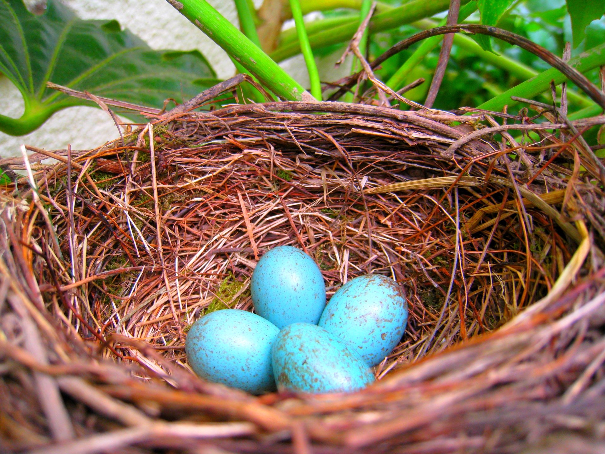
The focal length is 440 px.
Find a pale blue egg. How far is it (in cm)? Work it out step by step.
Position in the image: (316, 362)
Endpoints: (273, 347), (373, 379)
Size in the image = √((373 − 273)² + (379 − 347)²) = 105 px
Physical size ≈ 2.8 cm
Distance = focal length × physical size / size in the image = 440 × 2.8 / 105 = 11.7 cm
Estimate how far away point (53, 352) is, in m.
0.090
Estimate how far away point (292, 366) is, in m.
0.117
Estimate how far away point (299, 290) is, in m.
0.147
